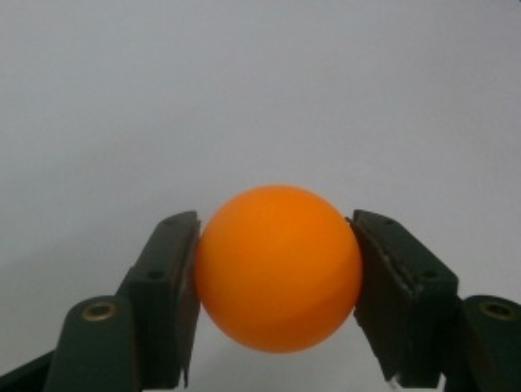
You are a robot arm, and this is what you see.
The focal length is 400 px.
1. What's the actual width across the small smooth orange plastic ball? Report lengths in millimeters. Roughly is fine. Tell me briefly.
About 36 millimetres, judging by the image.
